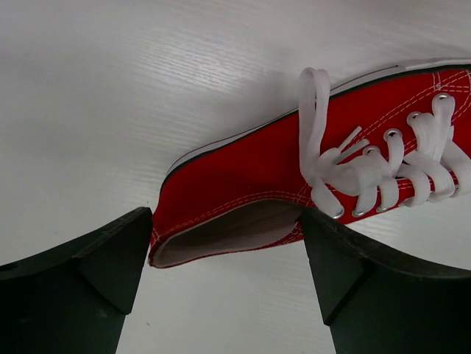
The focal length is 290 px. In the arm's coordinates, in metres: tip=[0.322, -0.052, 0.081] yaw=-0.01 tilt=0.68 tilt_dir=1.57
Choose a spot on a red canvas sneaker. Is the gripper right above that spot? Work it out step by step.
Red canvas sneaker: at (234, 195)
Where the gripper would land: (227, 206)
Offset right in the picture ~ 0.004 m
Offset up in the picture ~ 0.005 m
Picture right, in the arm's axes = (cos(yaw), sin(yaw)) = (cos(-0.01), sin(-0.01)) = (1.000, -0.010)
Picture up, in the arm's axes = (-sin(yaw), cos(yaw)) = (0.010, 1.000)
Move = offset right * picture right + offset up * picture up = 0.004 * (1.000, -0.010) + 0.005 * (0.010, 1.000) = (0.004, 0.005) m
Target = tip + move = (0.322, -0.052) + (0.004, 0.005) = (0.326, -0.047) m
Distance to move = sqrt(0.004**2 + 0.005**2) = 0.006 m
Lined up (within 0.02 m)? 0.006 < 0.02, so yes
